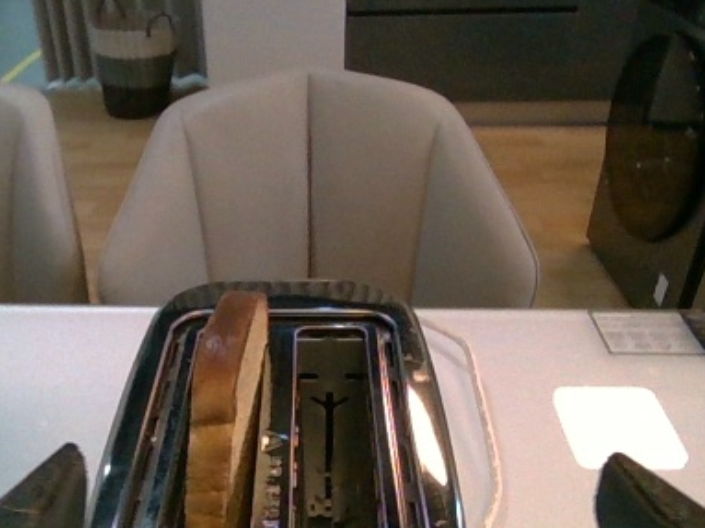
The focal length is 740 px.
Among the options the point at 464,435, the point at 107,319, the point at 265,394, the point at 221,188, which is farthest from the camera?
the point at 221,188

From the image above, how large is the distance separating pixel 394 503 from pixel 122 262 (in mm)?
588

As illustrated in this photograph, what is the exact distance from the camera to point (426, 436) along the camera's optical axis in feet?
1.084

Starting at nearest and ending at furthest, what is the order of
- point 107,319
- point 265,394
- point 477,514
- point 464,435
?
point 265,394 → point 477,514 → point 464,435 → point 107,319

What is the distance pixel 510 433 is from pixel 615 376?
0.141 meters

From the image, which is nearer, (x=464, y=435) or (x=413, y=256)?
(x=464, y=435)

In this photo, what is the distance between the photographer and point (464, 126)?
3.009ft

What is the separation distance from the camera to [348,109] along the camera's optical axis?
0.899 metres

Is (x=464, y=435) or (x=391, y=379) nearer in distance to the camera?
(x=391, y=379)

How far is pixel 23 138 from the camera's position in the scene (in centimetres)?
87.5

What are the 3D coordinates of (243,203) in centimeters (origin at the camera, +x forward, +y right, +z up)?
(88.9, -13.3, 7.4)

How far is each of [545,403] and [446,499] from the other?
383 millimetres

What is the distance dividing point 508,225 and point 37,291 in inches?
22.73

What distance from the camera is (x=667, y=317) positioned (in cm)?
78.2

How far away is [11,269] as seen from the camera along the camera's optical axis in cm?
91.0

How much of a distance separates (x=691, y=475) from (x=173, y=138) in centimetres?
61.9

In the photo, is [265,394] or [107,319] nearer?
[265,394]

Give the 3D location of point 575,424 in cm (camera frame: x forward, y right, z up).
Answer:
(63.6, 18.8, -13.7)

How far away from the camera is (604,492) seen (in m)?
0.101

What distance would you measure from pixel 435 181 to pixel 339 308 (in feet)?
1.683

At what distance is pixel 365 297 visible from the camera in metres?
0.426

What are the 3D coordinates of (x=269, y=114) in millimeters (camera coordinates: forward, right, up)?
(883, -100, 178)

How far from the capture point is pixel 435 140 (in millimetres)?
901
